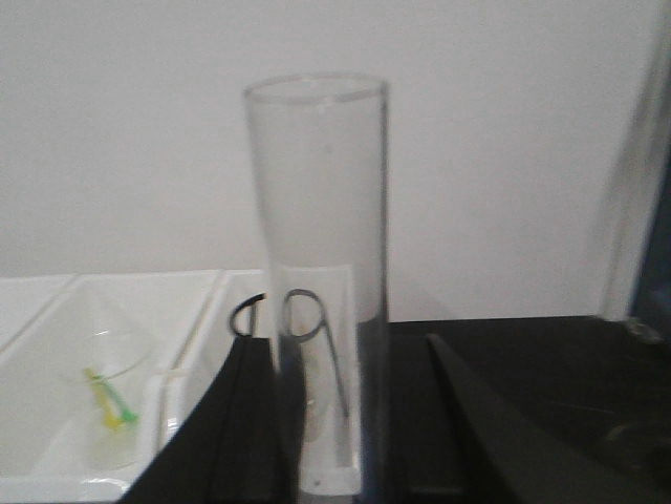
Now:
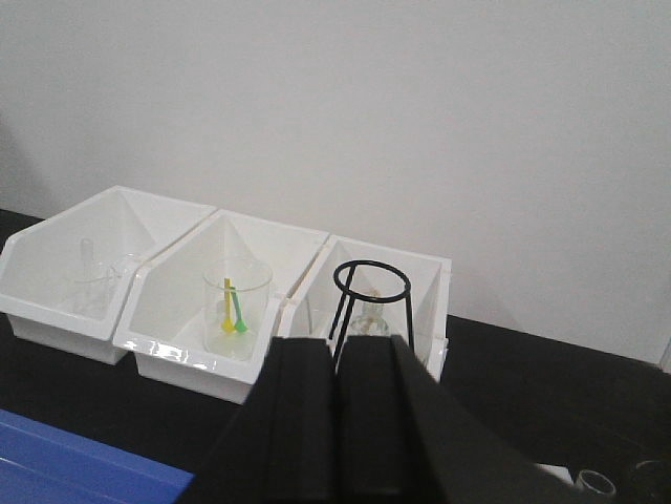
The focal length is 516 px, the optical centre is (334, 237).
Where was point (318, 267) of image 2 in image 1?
[213, 316]
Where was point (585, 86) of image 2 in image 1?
[452, 41]
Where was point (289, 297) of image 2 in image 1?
[174, 368]
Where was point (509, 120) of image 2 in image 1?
[383, 96]
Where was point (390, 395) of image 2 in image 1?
on the gripper
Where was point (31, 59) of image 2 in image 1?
out of view
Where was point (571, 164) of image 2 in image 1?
[460, 129]
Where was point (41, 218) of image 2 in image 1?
out of view
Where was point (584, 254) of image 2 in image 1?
[497, 221]
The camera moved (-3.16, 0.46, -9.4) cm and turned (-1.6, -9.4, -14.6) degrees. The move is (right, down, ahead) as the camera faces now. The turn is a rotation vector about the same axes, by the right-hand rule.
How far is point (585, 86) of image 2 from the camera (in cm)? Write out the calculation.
Same point in image 1: (452, 41)
Lens distortion: small
Corrected for the turn = (452, 41) rotated by (1.6, 9.4, 14.6) degrees = (599, 62)
Parallax in y = 62 - 86 = -24 px
Pixels from centre = 62 - 237 = -175 px
Depth = (focal length * move down - pixels from centre * move ahead) / parallax = (516 * 0.46 - (-175) * (-9.4)) / (-24) = (237.36 - 1645) / (-24) = -1407.64 / (-24) = 58.7 cm
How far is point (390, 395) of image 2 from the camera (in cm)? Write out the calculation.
Same point in image 1: it moves with the camera, so can't triangulate
Estimated depth ≈ 9.4 cm
